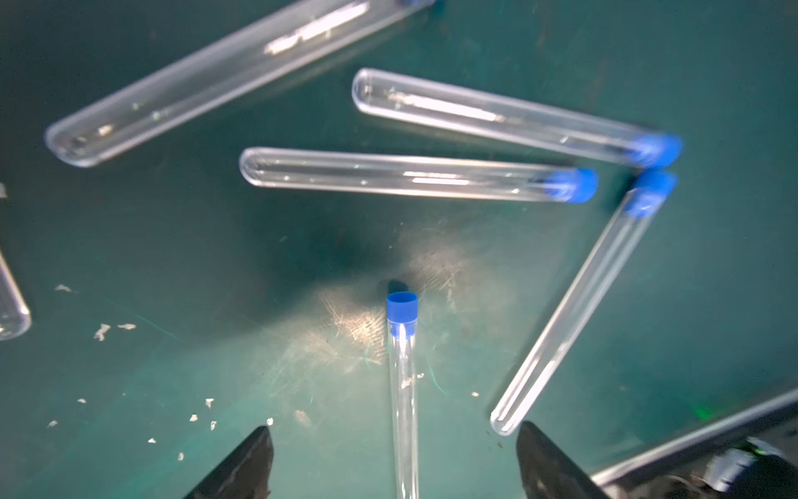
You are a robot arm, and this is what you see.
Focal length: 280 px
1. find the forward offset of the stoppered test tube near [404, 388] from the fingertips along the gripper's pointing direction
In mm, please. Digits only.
52
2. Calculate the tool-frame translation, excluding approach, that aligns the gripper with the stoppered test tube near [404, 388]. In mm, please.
5 right; 47 down
